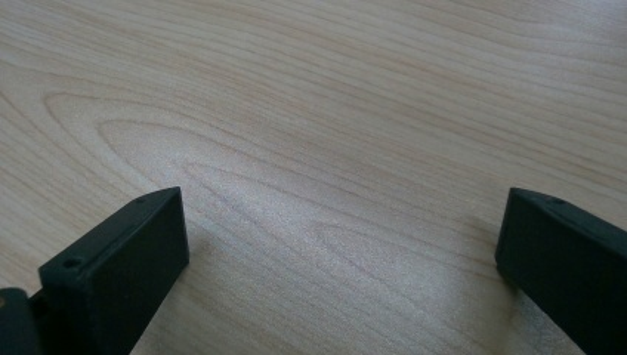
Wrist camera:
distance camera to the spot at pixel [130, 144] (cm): 11.4
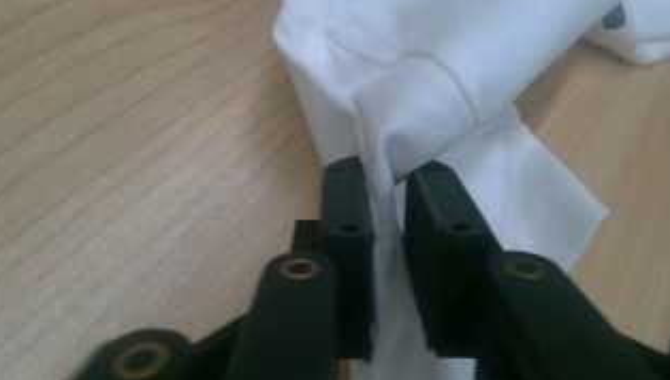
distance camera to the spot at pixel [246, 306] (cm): 11.2
